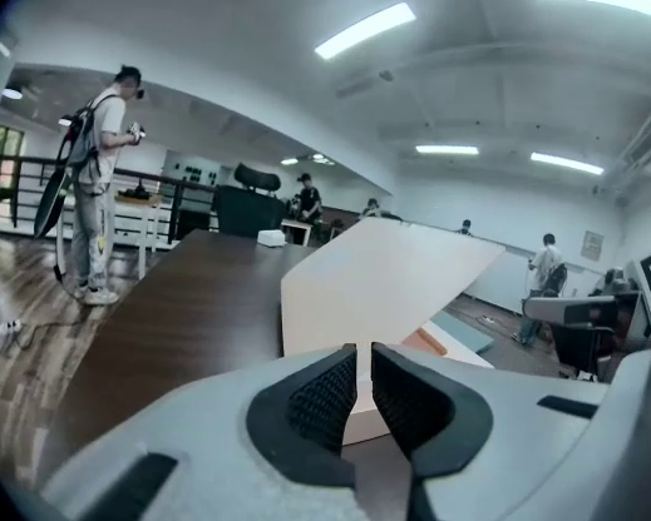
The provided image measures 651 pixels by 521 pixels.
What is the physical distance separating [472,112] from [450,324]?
378.8 cm

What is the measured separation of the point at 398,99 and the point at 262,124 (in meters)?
2.442

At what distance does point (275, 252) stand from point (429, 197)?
4.719m

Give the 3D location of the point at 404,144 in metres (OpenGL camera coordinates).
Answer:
(1.862, 2.892, -3.926)

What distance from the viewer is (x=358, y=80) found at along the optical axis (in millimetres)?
2390

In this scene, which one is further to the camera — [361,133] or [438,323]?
[361,133]

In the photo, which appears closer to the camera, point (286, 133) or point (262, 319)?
point (262, 319)

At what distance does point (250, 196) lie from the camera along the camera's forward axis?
126.4cm

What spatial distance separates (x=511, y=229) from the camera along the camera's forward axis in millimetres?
2823

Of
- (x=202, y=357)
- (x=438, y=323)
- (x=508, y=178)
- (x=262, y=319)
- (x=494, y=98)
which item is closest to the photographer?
(x=202, y=357)

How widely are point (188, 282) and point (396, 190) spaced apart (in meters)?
5.484

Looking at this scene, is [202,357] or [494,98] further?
[494,98]

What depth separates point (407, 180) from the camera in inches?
183.89

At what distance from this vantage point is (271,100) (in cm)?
244.6

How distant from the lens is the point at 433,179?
409.9 centimetres

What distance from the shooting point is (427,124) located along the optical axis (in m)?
2.988

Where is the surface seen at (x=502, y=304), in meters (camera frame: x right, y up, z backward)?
(3.803, -1.057, -3.020)

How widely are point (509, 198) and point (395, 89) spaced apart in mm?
3273

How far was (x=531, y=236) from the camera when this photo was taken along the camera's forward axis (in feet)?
8.187

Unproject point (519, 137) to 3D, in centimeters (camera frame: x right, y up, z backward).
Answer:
(312.6, 208.0, -174.8)

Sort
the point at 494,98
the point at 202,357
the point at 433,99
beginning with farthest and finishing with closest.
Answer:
the point at 433,99 > the point at 494,98 > the point at 202,357

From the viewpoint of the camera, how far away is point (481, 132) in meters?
2.256

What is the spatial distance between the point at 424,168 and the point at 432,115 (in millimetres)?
1754
